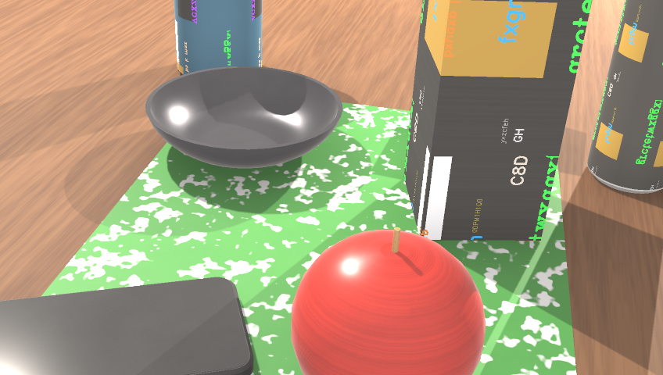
Depth estimate for the bowl near x=244, y=115, please.

Approx. 0.574 metres.

Which sits further from the lens, the surface at x=571, y=249 or the surface at x=284, y=80?

The surface at x=284, y=80.

What's the depth of the surface at x=5, y=258 in this frame?

Approx. 0.426 metres.

